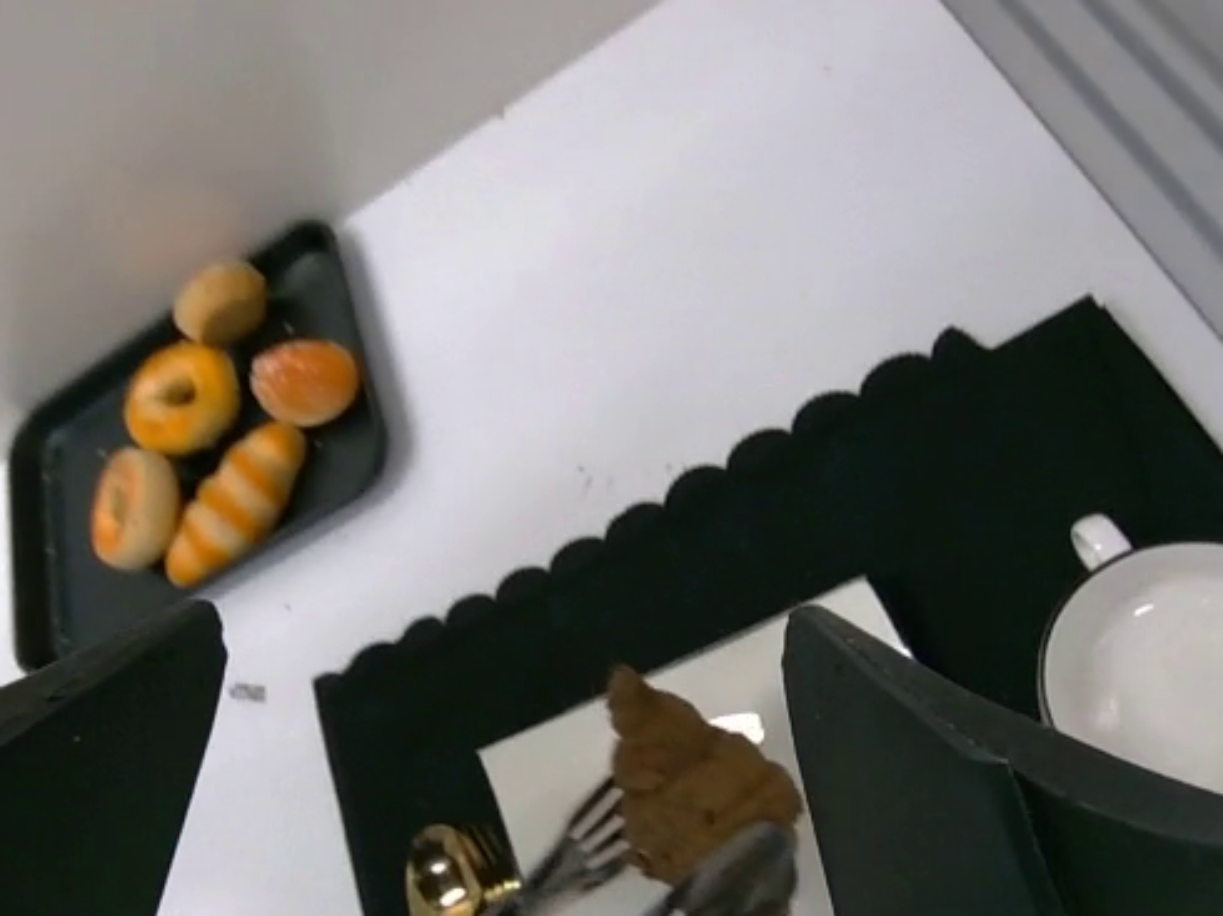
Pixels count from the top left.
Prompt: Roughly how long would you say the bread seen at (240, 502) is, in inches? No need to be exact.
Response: The object referred to as the bread seen at (240, 502) is roughly 5 in long.

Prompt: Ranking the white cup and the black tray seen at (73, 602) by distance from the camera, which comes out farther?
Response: Of the white cup and the black tray seen at (73, 602), the camera is farther from the black tray.

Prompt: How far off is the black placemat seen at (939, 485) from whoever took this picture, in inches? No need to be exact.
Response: The depth of the black placemat seen at (939, 485) is 18 in.

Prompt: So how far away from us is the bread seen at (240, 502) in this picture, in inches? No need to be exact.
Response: The camera is separated from the bread seen at (240, 502) by 25 in.

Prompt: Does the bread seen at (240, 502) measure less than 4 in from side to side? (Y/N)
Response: Y

